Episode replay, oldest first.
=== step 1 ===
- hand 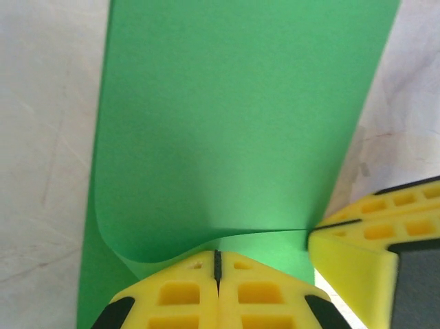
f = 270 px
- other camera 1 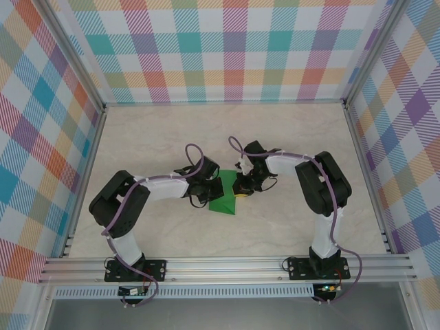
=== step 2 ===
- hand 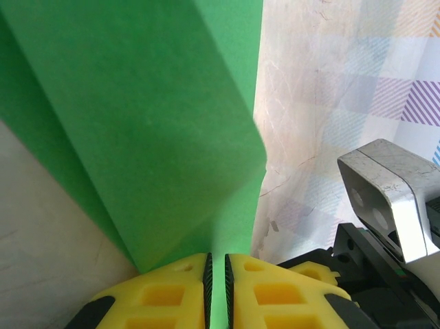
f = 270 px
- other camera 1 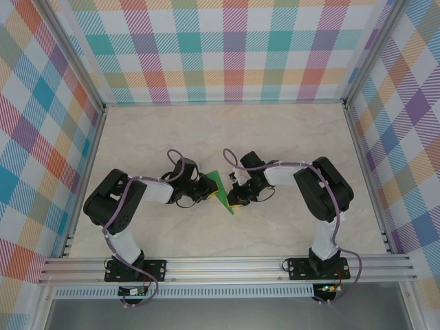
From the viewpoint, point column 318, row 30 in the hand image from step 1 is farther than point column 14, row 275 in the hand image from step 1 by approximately 1.0 inches.
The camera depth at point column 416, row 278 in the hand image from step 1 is 3.2 inches.
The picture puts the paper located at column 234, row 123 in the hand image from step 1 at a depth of 3.4 inches.
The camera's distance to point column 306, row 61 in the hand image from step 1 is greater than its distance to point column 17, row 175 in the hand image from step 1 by 1.3 inches.
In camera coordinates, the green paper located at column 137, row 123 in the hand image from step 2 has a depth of 2.5 inches.
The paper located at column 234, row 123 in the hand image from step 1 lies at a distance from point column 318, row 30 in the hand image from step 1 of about 1.8 inches.
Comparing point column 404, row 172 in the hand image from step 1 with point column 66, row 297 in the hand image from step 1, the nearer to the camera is point column 66, row 297 in the hand image from step 1.
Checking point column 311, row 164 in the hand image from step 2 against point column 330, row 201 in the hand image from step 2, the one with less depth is point column 311, row 164 in the hand image from step 2.
